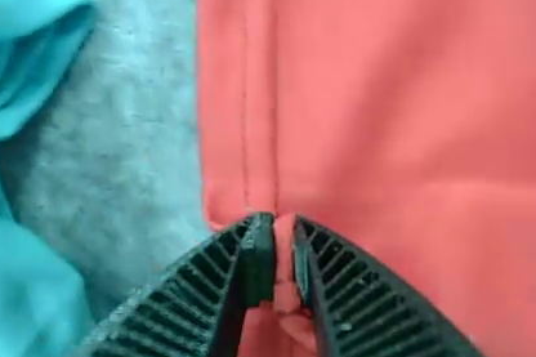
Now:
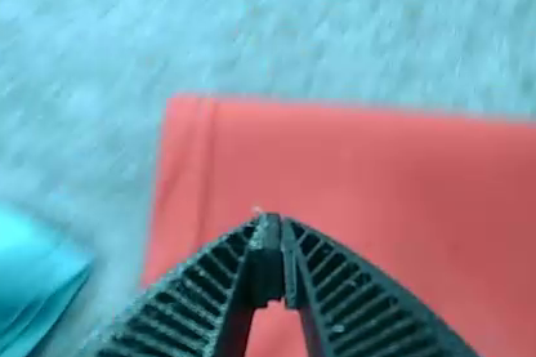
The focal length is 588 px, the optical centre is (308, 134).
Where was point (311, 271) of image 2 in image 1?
on the gripper
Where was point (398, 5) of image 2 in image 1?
out of view
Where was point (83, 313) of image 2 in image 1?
[94, 74]
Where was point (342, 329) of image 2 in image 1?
on the gripper
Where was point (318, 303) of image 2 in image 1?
on the gripper
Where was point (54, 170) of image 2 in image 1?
out of view
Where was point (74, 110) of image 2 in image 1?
out of view
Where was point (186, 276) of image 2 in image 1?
on the gripper
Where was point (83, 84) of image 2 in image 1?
out of view
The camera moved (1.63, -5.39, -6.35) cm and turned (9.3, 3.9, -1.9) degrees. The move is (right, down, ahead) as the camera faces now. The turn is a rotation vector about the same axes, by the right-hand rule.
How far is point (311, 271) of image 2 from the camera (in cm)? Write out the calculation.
Match in image 1: it moves with the camera, so can't triangulate
Depth by eye ≈ 10.9 cm
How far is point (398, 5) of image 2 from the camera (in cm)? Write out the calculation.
Match in image 1: out of view, so can't triangulate
Depth by eye ≈ 22.8 cm
